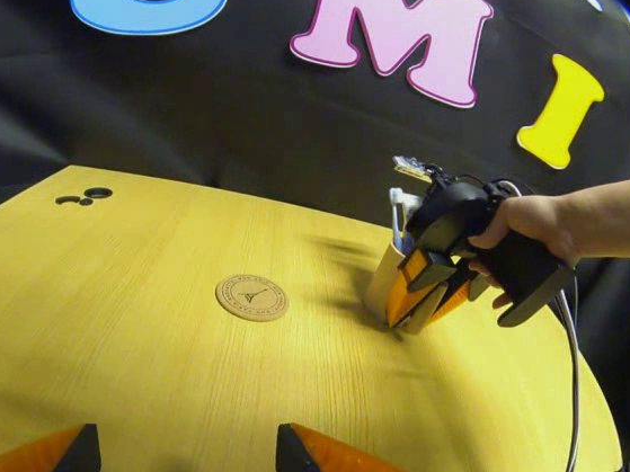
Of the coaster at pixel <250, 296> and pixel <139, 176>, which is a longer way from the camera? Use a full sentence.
Comparing pixel <139, 176> and the coaster at pixel <250, 296>, the more distant object is pixel <139, 176>.
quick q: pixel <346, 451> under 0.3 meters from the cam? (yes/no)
yes
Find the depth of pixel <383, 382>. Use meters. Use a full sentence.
Relative to the camera, pixel <383, 382> sits at a depth of 0.36 meters.
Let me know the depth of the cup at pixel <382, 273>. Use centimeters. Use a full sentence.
Looking through the camera, the cup at pixel <382, 273> is about 47 centimeters away.
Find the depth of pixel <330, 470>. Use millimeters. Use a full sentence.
From where the picture was taken, pixel <330, 470> is about 106 millimeters away.
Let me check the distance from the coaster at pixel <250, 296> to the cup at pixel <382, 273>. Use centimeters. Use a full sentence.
Measured point to point, the coaster at pixel <250, 296> and the cup at pixel <382, 273> are 17 centimeters apart.
